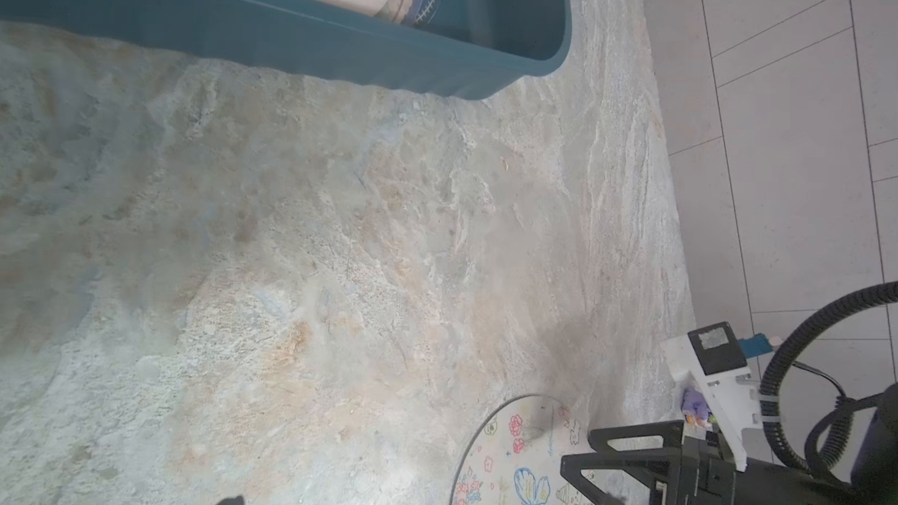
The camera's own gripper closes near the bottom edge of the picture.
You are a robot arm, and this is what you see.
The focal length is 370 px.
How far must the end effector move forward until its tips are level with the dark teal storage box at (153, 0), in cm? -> Roughly 10 centimetres
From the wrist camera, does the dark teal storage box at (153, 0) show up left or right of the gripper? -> Left
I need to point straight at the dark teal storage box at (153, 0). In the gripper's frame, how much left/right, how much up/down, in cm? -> Left 10 centimetres, up 12 centimetres
